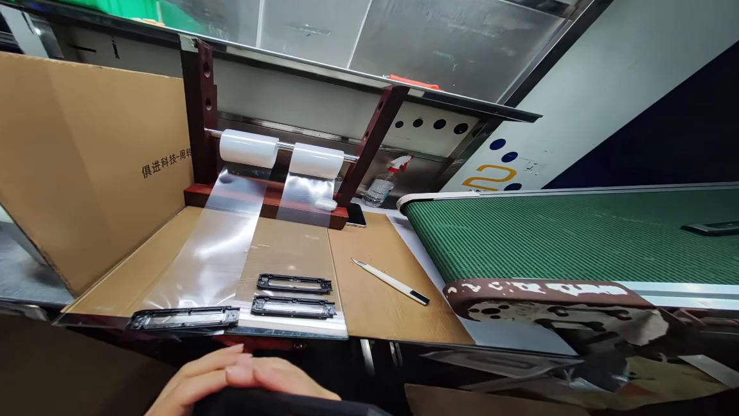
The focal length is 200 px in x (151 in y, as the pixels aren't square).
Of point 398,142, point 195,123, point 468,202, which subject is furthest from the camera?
point 398,142

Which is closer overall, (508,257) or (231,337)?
(231,337)

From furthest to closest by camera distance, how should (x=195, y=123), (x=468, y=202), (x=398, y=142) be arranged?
(x=398, y=142), (x=468, y=202), (x=195, y=123)

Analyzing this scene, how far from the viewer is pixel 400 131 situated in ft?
2.165

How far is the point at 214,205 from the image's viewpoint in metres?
0.345

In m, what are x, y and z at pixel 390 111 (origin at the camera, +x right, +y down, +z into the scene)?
(0.036, -0.241, 0.405)

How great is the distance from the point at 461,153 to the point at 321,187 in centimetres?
49.1

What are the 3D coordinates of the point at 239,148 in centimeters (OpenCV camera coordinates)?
(-26.4, -16.5, 35.9)

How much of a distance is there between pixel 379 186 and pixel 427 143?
220 mm

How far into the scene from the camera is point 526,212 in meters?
0.572

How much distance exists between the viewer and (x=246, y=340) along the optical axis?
0.248 m

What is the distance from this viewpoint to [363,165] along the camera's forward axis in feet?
1.523

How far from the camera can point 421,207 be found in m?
0.592

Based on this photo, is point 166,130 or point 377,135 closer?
point 166,130

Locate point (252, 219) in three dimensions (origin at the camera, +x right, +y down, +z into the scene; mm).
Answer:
(-239, 33, 370)

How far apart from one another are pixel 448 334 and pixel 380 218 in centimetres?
38.7

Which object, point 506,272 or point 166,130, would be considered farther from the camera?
point 506,272

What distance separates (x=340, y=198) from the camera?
0.531 meters

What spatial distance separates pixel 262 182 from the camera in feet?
1.403

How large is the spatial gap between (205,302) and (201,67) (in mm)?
500

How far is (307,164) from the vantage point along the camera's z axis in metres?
0.421

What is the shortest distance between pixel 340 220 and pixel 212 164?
373mm

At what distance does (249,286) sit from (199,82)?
1.535 feet
